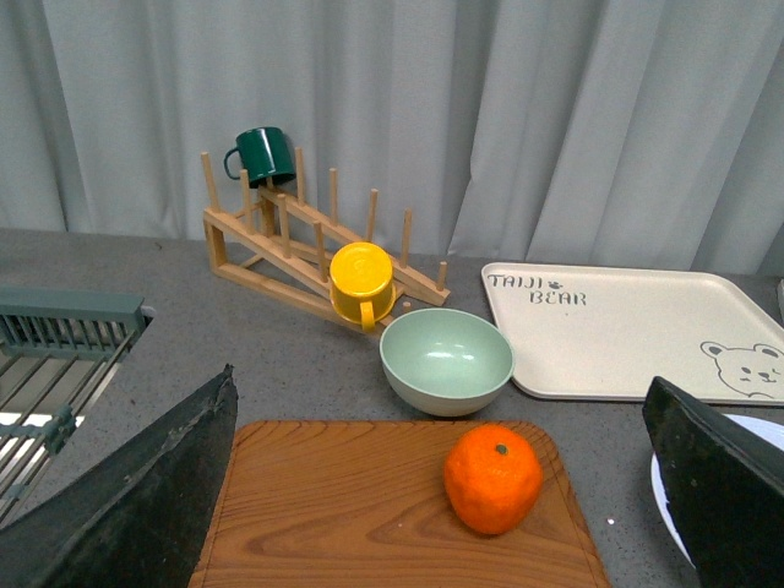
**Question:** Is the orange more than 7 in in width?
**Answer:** No.

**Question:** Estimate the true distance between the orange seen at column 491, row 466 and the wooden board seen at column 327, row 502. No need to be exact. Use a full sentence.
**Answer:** As the crow flies, the orange seen at column 491, row 466 to the wooden board seen at column 327, row 502 is 5 in.

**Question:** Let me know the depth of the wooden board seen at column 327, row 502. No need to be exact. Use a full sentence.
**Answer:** The distance between the lens and the wooden board seen at column 327, row 502 is 16 in.

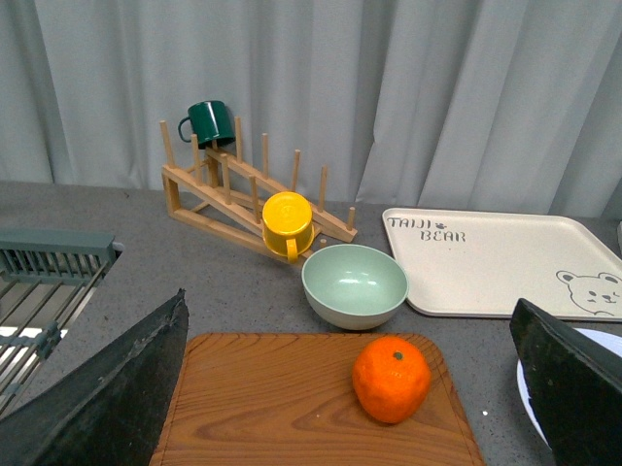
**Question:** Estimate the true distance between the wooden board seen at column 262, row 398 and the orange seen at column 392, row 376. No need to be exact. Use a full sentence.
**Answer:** As the crow flies, the wooden board seen at column 262, row 398 to the orange seen at column 392, row 376 is 5 in.

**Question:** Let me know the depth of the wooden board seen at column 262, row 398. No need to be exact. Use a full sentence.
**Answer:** The distance between the lens and the wooden board seen at column 262, row 398 is 16 in.

